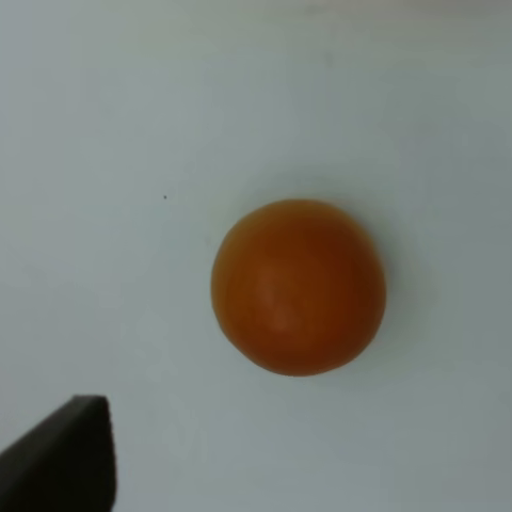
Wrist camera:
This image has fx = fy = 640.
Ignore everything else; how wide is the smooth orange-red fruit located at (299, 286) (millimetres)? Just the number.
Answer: 66
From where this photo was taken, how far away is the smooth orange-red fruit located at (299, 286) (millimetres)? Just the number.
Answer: 224
